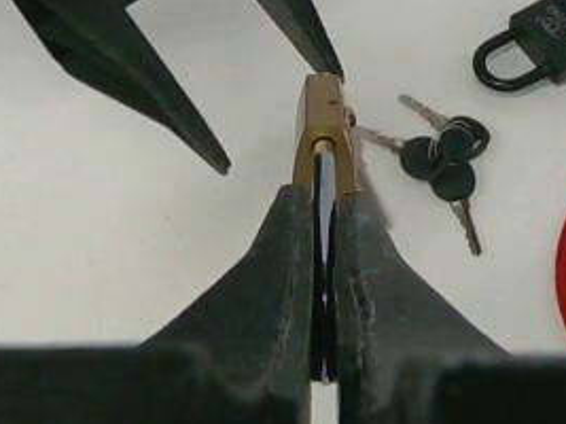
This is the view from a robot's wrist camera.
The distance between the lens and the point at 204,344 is 8cm.
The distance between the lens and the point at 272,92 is 52cm.
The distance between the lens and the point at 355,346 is 8cm.
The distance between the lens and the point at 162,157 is 51cm.
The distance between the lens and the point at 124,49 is 25cm.
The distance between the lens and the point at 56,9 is 24cm.
